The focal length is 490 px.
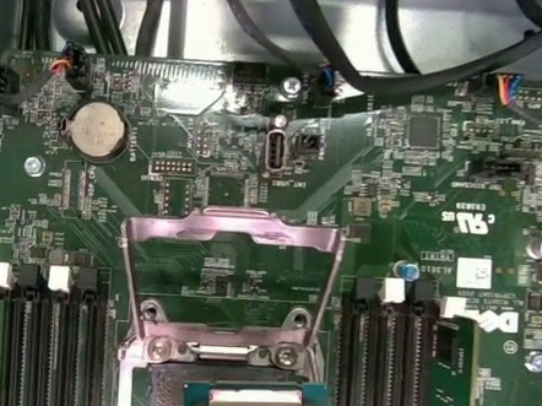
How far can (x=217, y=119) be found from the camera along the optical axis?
0.610 ft

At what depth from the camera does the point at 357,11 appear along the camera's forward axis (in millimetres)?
210

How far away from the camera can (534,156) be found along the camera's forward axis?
0.196m

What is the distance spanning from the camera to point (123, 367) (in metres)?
0.171

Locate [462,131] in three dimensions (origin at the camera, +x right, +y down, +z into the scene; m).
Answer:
(0.073, -0.027, 0.196)

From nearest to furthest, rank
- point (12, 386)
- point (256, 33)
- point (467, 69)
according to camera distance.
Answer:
point (256, 33)
point (12, 386)
point (467, 69)

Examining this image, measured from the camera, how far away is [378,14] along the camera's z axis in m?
0.210

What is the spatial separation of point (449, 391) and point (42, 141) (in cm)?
17.1

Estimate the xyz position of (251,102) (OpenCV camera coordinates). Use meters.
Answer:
(-0.007, -0.038, 0.188)

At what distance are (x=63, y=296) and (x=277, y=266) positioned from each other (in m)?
0.079

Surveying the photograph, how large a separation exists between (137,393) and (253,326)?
49mm

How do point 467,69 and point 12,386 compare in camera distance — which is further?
point 467,69

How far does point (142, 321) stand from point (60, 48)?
117mm

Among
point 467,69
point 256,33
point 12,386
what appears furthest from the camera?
point 467,69

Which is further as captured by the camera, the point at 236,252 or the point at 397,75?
the point at 397,75

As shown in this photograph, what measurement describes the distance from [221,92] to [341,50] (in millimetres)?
50

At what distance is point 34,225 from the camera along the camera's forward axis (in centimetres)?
17.4

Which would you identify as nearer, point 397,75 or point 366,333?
point 366,333

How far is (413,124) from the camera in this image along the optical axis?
194mm

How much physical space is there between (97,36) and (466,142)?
150mm

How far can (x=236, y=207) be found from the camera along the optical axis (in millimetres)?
182

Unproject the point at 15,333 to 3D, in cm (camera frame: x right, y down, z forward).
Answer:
(-9.3, 4.7, 16.7)

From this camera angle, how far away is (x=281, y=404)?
0.147 meters
